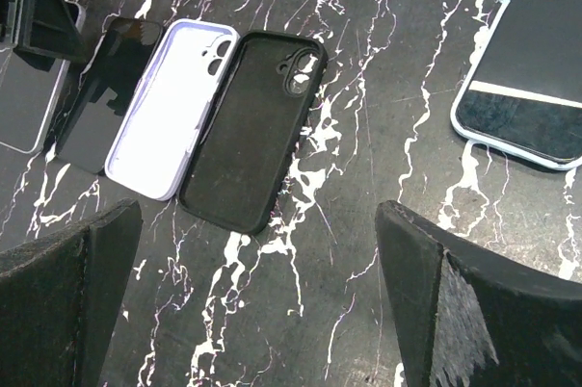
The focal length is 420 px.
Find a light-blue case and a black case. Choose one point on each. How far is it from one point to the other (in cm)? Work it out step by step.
Light-blue case: at (568, 40), depth: about 23.8 cm
Black case: at (252, 129), depth: about 31.2 cm
Gap in the image plane: about 19.2 cm
Depth gap = 31.2 - 23.8 = 7.4 cm
Straight-line distance = sqrt(gap in the image plane^2 + depth gap^2) = sqrt(19.2^2 + 7.4^2) = 20.6 cm
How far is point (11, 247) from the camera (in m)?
0.381
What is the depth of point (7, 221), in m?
0.392
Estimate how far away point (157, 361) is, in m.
0.294
